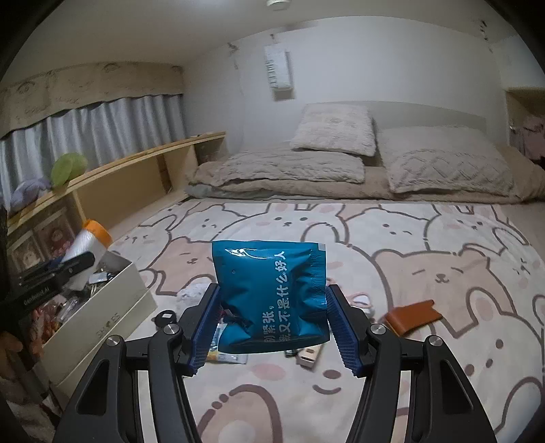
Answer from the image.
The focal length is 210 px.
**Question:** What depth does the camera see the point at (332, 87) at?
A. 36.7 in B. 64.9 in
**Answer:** A.

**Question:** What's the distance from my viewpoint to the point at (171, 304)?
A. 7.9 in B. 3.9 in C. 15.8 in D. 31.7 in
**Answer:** C.

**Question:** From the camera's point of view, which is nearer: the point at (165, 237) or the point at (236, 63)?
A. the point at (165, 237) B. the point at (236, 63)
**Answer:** A.

